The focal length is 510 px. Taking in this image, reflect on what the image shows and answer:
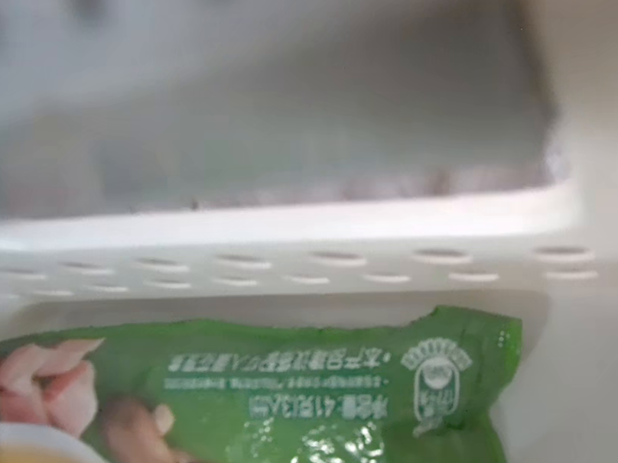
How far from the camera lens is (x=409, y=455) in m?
0.09

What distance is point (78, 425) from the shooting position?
132 mm

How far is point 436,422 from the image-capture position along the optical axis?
3.52 inches

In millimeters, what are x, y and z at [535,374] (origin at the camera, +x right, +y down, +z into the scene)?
(40, 24, 84)

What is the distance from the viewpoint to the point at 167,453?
4.72 inches

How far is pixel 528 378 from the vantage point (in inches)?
3.32

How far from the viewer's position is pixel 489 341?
8.8 centimetres

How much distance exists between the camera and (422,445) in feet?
0.29

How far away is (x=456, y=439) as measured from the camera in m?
0.09

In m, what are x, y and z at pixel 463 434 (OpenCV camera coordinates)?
(0.028, 0.035, 0.087)

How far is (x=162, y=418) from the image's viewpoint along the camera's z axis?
12.2 centimetres
